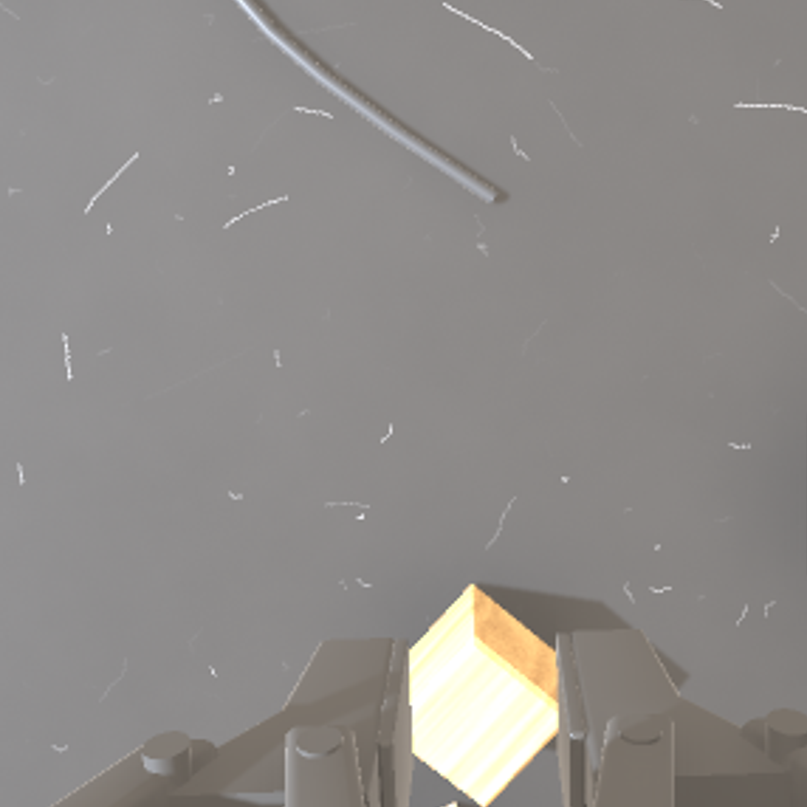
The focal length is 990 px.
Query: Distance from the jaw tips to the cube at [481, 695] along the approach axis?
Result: That'd be 10 cm.
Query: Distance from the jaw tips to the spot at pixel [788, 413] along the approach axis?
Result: That'd be 14 cm.
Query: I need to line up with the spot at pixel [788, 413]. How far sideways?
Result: Estimate: 8 cm right.
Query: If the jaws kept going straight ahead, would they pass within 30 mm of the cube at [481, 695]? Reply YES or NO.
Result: NO
